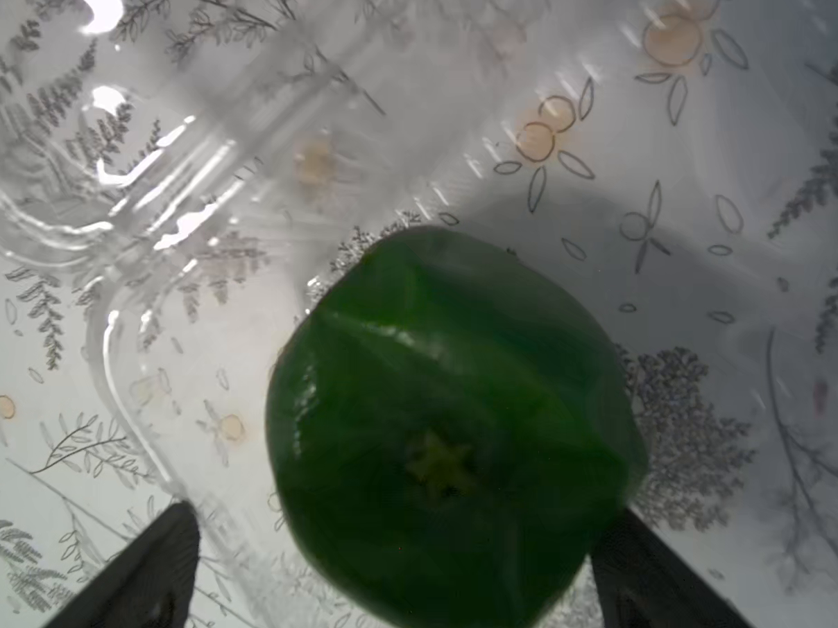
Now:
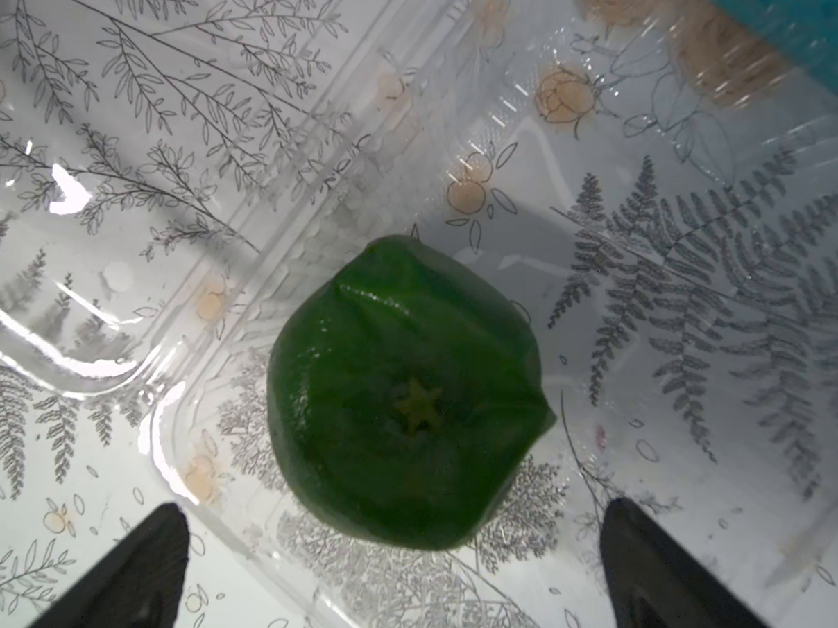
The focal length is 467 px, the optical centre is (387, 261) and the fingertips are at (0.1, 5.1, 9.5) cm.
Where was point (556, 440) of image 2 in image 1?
[751, 390]
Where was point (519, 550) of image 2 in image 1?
[674, 516]
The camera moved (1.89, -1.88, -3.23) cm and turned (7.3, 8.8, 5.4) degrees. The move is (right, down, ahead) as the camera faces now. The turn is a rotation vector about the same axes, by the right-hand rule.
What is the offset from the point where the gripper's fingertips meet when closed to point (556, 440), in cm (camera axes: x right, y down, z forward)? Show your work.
Match in image 1: (751, 390)
Lens distortion: small
Without the rotation = (751, 390) rotated by (-7.3, -8.8, -5.4) degrees = (670, 410)
Disparity in x = 670 - 556 = 114 px
Pixels from centre = 670 - 387 = 283 px
Depth = (focal length * move right - pixels from centre * move ahead) / disparity = (467 * 1.89 - 283 * (-3.23)) / 114 = (882.63 - (-914.09)) / 114 = 1796.72 / 114 = 15.8 cm
Right of the camera ~ 5.7 cm
Down from the camera ~ 5.7 cm
From the fingertips = (right, down, depth) - fingertips = (5.7, 5.7, 15.8) - (0.1, 5.1, 9.5) = (5.6, 0.6, 6.3) cm
Would the fingertips close on that exact spot? no
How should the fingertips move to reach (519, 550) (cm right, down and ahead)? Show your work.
Match in image 1: (674, 516)
Lens distortion: small
Without the rotation = (674, 516) rotated by (-7.3, -8.8, -5.4) degrees = (624, 548)
Disparity in x = 624 - 519 = 105 px
Pixels from centre = 624 - 387 = 237 px
Depth = (focal length * move right - pixels from centre * move ahead) / disparity = (467 * 1.89 - 237 * (-3.23)) / 105 = (882.63 - (-765.51)) / 105 = 1648.14 / 105 = 15.7 cm
Right of the camera ~ 4.4 cm
Down from the camera ~ 9.1 cm
From the fingertips = (right, down, depth) - fingertips = (4.4, 9.1, 15.7) - (0.1, 5.1, 9.5) = (4.3, 4.0, 6.2) cm
Would the fingertips close on that exact spot? no
